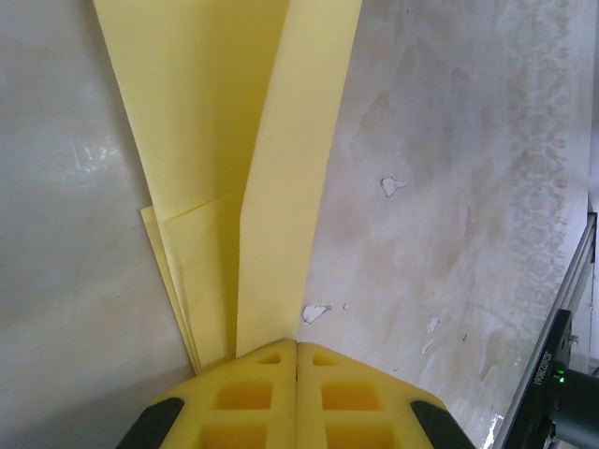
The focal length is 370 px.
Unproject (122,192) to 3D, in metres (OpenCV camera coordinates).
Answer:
(-0.030, -0.006, 0.065)

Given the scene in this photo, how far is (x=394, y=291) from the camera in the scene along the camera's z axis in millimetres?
135

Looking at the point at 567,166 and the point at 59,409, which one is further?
the point at 567,166

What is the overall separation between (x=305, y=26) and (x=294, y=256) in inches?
1.96

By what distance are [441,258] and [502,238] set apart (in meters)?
0.085

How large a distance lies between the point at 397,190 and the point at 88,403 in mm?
107

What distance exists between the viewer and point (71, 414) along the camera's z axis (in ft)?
0.203

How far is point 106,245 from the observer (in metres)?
0.063

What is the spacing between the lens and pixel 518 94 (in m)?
0.217

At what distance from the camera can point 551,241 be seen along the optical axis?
32.3 cm

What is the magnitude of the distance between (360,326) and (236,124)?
3.13 inches

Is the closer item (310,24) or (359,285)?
(310,24)

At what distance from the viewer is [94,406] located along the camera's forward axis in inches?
2.54

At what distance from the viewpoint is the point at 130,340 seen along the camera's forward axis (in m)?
0.068

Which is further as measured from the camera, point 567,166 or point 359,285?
point 567,166

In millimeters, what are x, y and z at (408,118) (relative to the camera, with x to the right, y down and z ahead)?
(41, -39, 130)

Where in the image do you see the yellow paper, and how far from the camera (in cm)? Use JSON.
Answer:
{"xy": [201, 112], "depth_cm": 6.9}

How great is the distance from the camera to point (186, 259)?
0.234 ft
